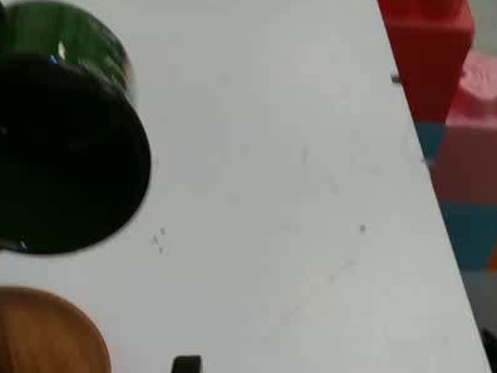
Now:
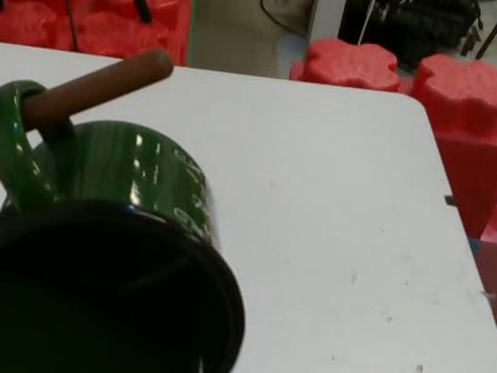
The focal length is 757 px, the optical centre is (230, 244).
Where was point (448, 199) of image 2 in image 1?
[394, 78]
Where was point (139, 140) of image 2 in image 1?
[61, 12]
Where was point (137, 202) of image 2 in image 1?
[52, 57]
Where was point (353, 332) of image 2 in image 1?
[303, 201]
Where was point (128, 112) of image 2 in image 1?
hidden
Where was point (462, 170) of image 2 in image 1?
[422, 55]
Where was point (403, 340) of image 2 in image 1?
[348, 205]
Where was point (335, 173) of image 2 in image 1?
[288, 63]
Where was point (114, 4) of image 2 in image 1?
out of view
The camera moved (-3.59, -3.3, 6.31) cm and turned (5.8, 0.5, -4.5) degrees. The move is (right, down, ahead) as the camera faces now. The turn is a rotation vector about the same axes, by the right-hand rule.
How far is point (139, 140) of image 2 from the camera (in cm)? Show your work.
Match in image 1: (61, 12)
Lens distortion: small
With the camera's turn undone = (61, 12) rotated by (-5.8, -0.5, 4.5) degrees = (74, 81)
Shift in x = 74 - 139 = -65 px
Pixels from centre = 74 - 230 = -156 px
Depth = (focal length * move right - pixels from centre * move ahead) / shift = (757 * (-3.59) - (-156) * 6.31) / (-65) = (-2717.63 - (-984.36)) / (-65) = -1733.27 / (-65) = 26.7 cm
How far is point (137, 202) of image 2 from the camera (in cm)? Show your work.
Match in image 1: (52, 57)
Lens distortion: small
With the camera's turn undone = (52, 57) rotated by (-5.8, -0.5, 4.5) degrees = (61, 123)
Shift in y = 123 - 202 = -79 px
Pixels from centre = 123 - 244 = -121 px
Depth = (focal length * move down - pixels from centre * move ahead) / shift = (757 * (-3.3) - (-121) * 6.31) / (-79) = (-2498.1 - (-763.51)) / (-79) = -1734.59 / (-79) = 22.0 cm
